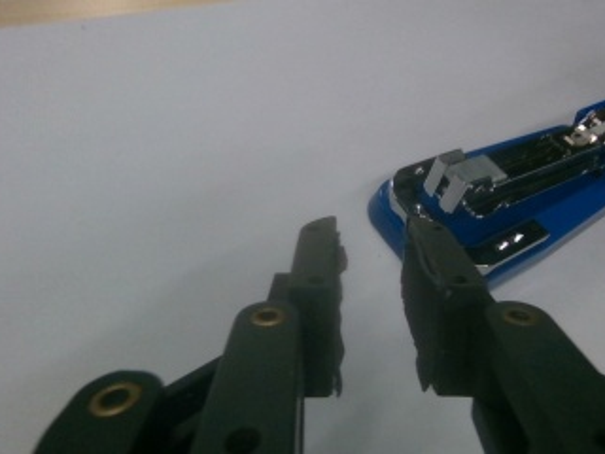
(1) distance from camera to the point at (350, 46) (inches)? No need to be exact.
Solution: ~10 inches
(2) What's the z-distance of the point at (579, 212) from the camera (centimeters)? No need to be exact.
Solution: ~17 centimeters
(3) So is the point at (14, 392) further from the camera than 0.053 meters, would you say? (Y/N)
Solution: Y
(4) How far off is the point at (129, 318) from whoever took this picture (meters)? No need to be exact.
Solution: ~0.13 meters
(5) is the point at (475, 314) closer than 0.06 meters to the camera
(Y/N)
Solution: N
